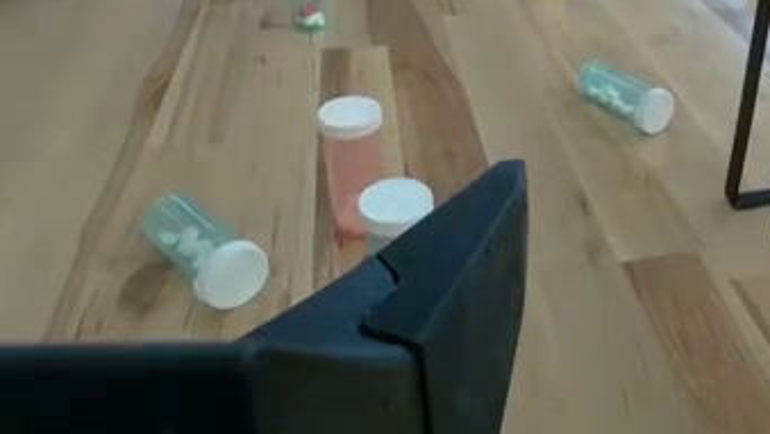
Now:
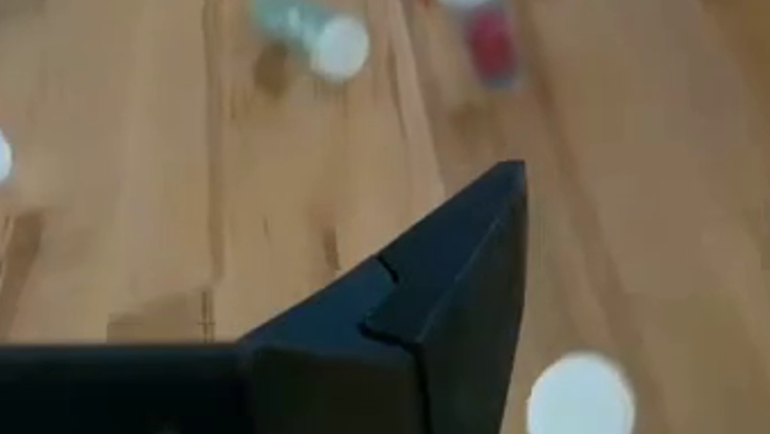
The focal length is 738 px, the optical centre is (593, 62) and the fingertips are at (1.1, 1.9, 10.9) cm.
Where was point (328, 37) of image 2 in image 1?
[222, 263]
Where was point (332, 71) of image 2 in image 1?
[215, 298]
